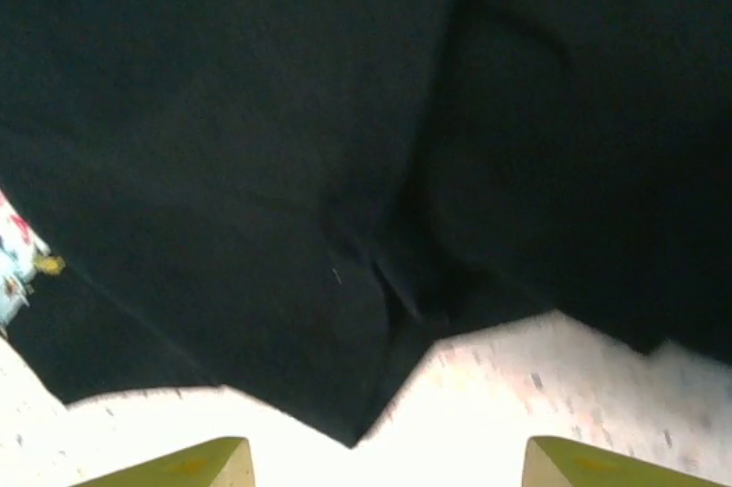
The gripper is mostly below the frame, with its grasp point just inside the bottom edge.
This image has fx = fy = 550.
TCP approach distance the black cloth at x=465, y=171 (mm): 76
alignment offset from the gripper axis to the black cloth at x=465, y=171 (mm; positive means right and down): (22, -28)
